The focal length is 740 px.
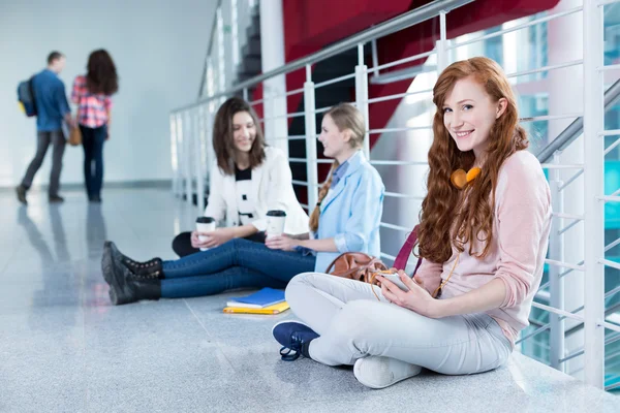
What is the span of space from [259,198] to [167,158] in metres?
7.08

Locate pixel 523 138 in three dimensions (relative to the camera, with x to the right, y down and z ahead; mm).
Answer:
(473, -150, 1644)

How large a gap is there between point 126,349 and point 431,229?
953mm

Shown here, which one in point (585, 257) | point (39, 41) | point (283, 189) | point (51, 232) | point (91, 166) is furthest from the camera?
point (39, 41)

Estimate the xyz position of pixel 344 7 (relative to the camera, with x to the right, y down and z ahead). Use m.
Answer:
(0.21, -1.21, 4.52)

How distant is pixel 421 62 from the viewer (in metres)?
4.62

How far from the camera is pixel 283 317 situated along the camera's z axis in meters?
2.44

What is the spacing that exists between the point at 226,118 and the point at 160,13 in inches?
284

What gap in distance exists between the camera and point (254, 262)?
2.72m

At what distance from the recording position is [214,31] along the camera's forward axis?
757 centimetres

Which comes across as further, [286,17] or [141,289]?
[286,17]

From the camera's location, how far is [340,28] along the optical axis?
4746mm

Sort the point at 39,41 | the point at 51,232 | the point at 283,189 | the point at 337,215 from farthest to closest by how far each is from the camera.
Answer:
the point at 39,41 → the point at 51,232 → the point at 283,189 → the point at 337,215

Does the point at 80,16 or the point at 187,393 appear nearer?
the point at 187,393

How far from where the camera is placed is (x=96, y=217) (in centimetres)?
597

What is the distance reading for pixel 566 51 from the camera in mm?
3262

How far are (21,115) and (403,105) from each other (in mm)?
6091

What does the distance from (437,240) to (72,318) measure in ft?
4.57

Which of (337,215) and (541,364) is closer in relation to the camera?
(541,364)

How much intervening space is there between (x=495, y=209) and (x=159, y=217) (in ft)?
14.8

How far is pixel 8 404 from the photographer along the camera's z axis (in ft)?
5.50

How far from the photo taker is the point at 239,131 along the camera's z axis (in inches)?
116

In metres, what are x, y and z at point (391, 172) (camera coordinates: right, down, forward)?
(0.59, -0.25, 5.41)
